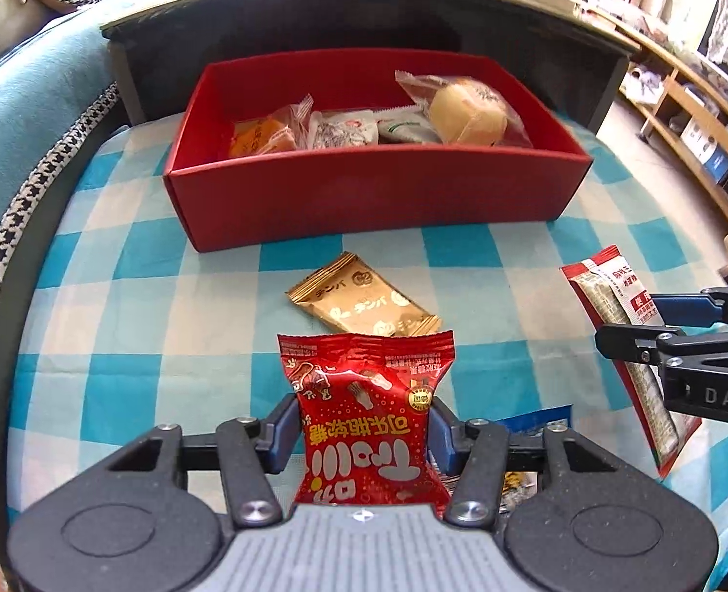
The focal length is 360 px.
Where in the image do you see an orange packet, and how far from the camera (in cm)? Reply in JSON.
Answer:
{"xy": [262, 136], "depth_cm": 24.0}

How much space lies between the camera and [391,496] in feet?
0.415

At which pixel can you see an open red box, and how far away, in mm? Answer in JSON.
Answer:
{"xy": [374, 195], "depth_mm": 216}

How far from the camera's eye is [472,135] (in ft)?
0.742

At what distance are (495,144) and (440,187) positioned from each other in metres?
0.066

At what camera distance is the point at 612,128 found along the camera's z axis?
3.262 ft

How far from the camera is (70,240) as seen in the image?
22.8 cm

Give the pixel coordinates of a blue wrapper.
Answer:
(540, 419)

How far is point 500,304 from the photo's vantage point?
22.3 centimetres

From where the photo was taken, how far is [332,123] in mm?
257

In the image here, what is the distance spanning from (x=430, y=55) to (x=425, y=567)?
0.382 metres

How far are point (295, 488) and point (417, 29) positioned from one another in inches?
15.89

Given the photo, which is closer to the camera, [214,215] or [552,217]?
[214,215]

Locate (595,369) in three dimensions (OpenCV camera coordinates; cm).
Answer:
(15.5, 4.7, 20.3)

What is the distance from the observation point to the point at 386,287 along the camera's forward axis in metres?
0.212

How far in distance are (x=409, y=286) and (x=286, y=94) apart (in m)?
0.231

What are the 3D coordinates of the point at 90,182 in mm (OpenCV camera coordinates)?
(-264, -115, 266)

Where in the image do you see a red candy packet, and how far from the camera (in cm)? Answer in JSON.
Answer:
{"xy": [367, 409], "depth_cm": 13.4}

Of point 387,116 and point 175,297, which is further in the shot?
point 387,116

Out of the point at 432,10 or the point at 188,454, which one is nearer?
the point at 188,454

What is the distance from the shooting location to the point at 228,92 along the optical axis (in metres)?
0.289
